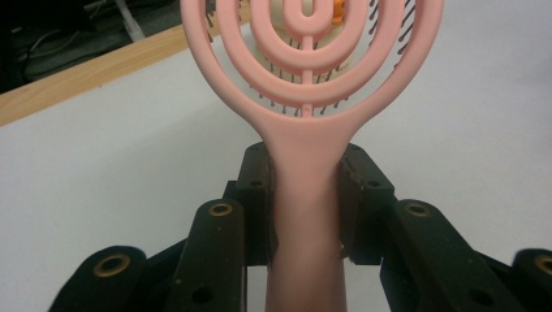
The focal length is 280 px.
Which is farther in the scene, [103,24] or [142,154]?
[103,24]

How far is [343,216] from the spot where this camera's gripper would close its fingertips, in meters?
0.03

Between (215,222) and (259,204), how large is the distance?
1.4 centimetres

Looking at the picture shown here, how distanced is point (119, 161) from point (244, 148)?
111mm

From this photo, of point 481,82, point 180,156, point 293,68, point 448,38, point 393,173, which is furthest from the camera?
point 448,38

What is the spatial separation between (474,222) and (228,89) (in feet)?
0.67

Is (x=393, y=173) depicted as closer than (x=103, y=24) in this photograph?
Yes

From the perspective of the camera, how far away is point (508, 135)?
0.24 meters

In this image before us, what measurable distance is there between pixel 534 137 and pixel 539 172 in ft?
0.12

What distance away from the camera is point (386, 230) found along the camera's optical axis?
0.236ft

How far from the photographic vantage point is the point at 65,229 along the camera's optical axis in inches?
8.41

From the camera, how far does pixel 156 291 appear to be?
6.2 cm

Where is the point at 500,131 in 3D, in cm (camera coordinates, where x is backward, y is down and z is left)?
(-24.4, -2.1, -19.7)

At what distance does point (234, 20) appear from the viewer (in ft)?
0.29

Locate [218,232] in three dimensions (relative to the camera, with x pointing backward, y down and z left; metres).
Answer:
(-0.064, 0.017, 0.013)

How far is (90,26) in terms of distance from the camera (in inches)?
52.51

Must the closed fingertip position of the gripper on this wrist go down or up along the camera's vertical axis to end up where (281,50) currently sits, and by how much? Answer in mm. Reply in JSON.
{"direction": "up", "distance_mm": 39}

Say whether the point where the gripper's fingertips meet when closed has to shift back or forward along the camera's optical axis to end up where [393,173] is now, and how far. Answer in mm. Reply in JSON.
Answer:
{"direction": "forward", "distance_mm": 114}

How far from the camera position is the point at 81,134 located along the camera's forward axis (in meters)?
0.27

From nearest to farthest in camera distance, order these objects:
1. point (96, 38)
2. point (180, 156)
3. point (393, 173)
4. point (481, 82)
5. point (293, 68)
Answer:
point (293, 68), point (393, 173), point (180, 156), point (481, 82), point (96, 38)

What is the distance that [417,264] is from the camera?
55 mm

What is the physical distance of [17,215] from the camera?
222mm

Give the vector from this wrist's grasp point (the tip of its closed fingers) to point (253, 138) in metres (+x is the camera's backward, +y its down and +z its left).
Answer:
(-0.142, -0.022, 0.030)

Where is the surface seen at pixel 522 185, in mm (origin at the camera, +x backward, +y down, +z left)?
(-214, 23, -190)

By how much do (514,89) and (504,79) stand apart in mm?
14

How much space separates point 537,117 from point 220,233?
12.37 inches

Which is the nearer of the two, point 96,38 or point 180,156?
point 180,156
